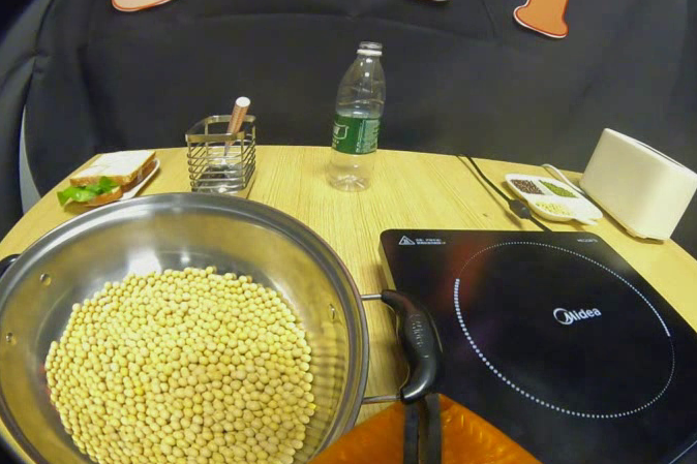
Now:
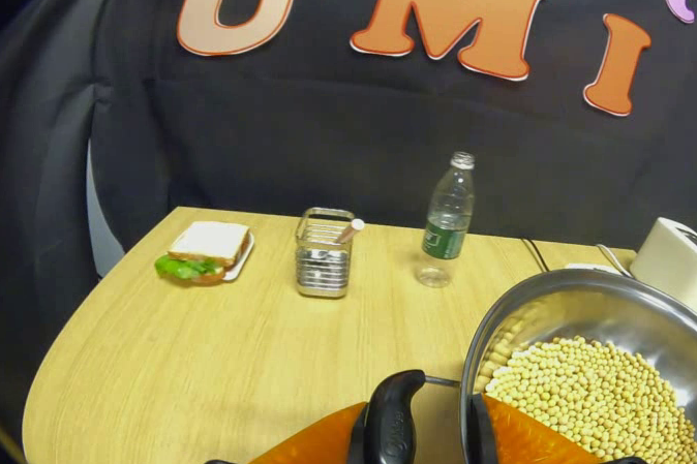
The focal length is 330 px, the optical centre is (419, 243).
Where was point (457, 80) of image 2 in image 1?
[377, 1]
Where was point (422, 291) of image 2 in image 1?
[335, 196]
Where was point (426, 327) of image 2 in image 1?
[336, 227]
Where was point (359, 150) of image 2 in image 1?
[277, 77]
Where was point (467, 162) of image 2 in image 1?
[375, 49]
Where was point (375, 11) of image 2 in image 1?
out of view
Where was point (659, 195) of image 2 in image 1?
[604, 117]
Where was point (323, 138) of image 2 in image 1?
[241, 69]
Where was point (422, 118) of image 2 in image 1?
[341, 39]
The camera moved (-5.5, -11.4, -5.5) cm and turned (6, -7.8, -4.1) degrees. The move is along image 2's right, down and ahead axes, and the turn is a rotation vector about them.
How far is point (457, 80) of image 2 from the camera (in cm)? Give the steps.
Same point in image 1: (377, 1)
Lens distortion: too large to triangulate
Depth ≈ 59.3 cm
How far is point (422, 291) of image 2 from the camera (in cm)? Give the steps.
Same point in image 1: (335, 196)
Lens distortion: too large to triangulate
Depth ≈ 50.5 cm
